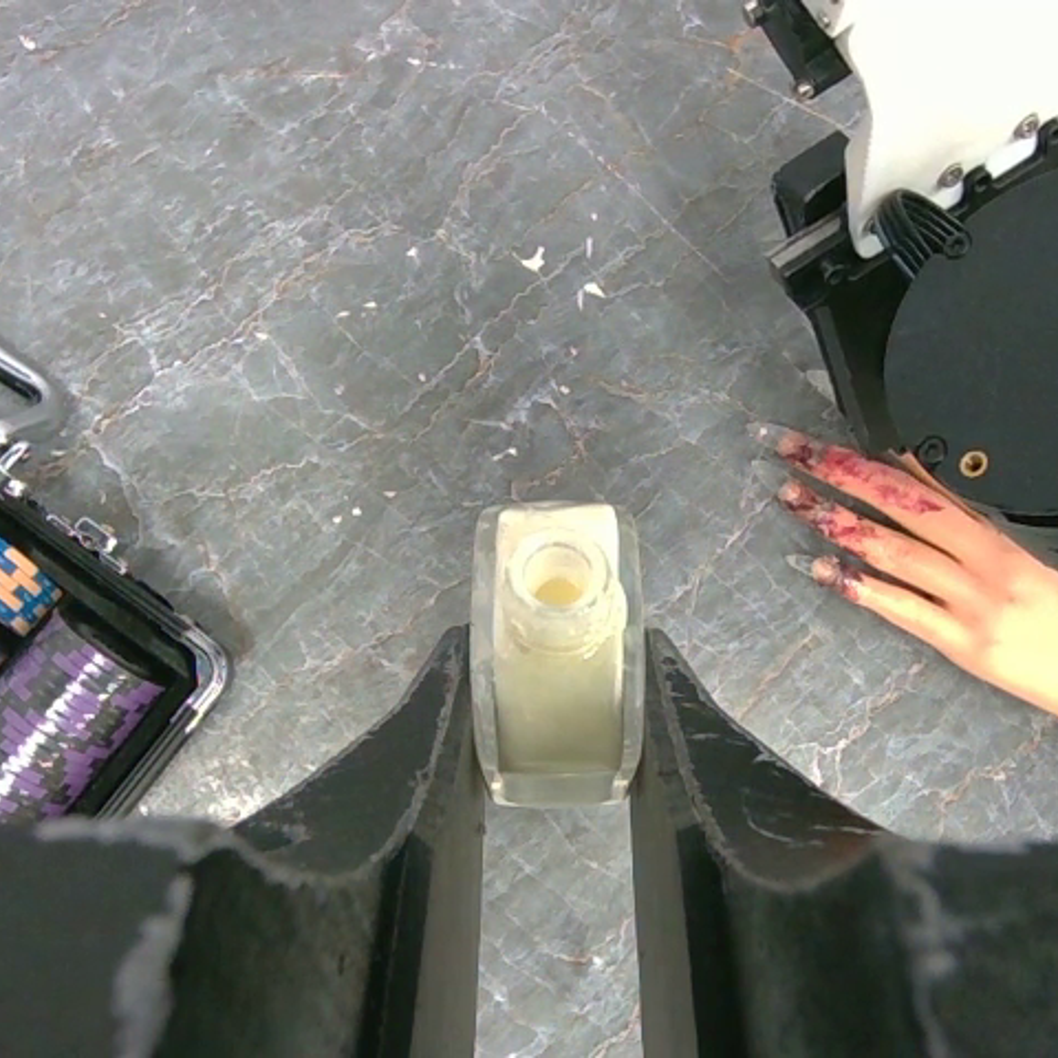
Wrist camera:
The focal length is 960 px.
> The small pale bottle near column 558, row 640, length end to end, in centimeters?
Approximately 4.1 cm.
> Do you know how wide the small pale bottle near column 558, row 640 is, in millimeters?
I'd estimate 22 mm.
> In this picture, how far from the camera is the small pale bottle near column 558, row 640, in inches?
The small pale bottle near column 558, row 640 sits about 4.8 in away.
